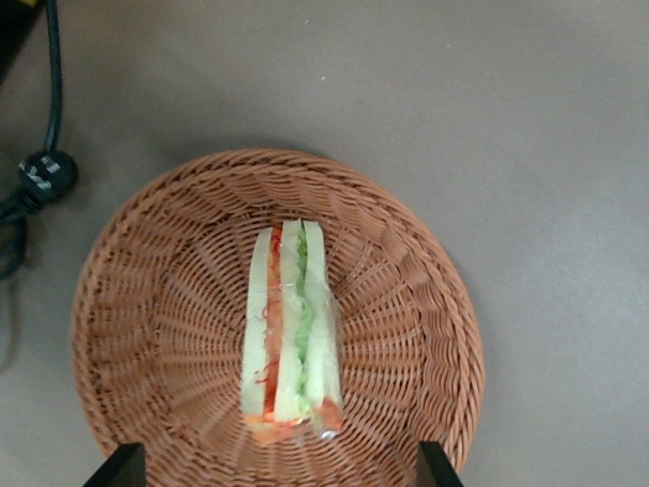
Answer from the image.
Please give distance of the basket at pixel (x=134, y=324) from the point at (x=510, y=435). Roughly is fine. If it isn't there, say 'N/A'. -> 30 cm
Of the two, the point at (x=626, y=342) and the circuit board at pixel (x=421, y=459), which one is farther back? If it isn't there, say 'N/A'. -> N/A
